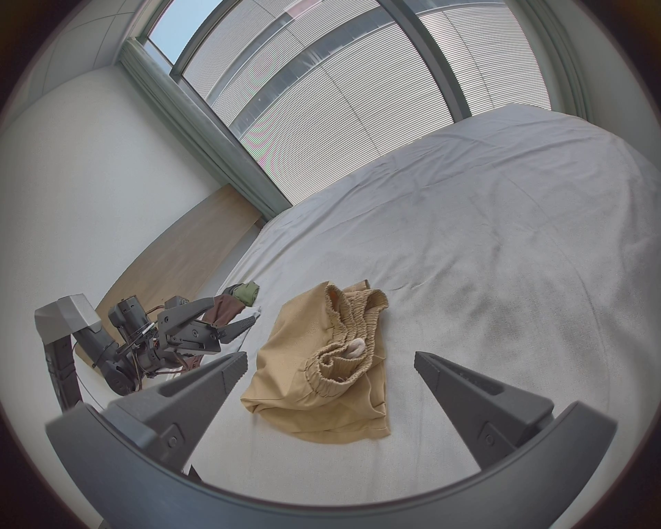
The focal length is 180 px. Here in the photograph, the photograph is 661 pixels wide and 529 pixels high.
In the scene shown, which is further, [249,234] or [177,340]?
[249,234]

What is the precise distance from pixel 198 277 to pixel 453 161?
4.296 ft

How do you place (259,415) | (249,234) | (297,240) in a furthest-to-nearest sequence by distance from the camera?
1. (249,234)
2. (297,240)
3. (259,415)

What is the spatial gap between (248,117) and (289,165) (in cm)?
48.2

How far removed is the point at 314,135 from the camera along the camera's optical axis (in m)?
1.021

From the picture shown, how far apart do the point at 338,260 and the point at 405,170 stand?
0.445 meters

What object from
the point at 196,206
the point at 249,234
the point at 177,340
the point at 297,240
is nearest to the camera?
the point at 177,340

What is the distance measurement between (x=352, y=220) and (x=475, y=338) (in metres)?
0.446

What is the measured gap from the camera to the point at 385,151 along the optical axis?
3.305 feet

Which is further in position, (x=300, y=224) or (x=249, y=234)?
(x=249, y=234)

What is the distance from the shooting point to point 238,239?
1.196 m

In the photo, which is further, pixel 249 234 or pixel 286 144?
pixel 249 234

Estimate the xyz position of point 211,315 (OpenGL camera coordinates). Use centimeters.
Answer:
(-43.0, -18.4, -56.3)

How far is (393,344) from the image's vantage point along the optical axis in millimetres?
216

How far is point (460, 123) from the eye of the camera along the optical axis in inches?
24.74

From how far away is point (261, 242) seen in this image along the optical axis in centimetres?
107.5

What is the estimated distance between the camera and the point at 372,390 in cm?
17.4

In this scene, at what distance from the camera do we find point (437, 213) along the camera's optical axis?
329mm

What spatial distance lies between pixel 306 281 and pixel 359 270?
157 mm

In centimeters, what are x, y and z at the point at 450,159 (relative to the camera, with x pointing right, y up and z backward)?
(38.3, 33.0, -44.3)

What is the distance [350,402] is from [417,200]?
1.447 ft

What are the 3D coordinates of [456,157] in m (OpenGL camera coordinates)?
(0.398, 0.336, -0.431)

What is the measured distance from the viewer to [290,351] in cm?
26.1
